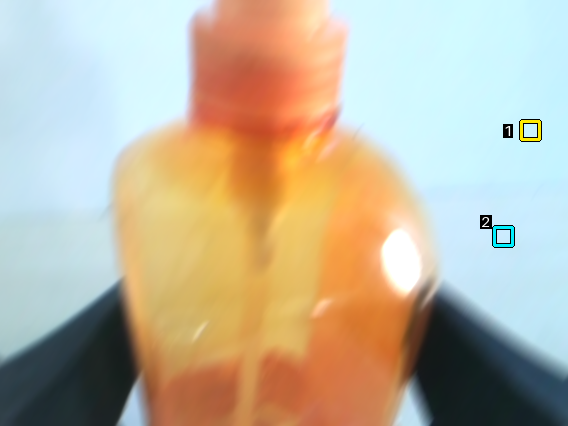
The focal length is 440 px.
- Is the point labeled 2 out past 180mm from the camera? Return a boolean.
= true
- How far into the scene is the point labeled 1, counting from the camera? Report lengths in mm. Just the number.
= 462
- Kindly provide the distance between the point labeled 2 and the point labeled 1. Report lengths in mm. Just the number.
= 125
